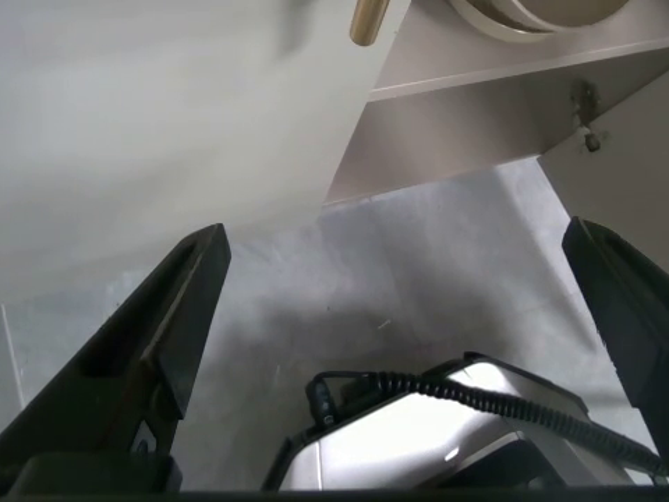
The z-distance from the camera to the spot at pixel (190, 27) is 187 millimeters.
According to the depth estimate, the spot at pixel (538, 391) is 529 millimeters from the camera.
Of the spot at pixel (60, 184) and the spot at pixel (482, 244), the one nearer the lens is the spot at pixel (60, 184).
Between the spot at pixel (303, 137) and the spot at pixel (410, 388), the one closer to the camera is the spot at pixel (303, 137).
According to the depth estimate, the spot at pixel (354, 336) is 740 millimeters from the camera.
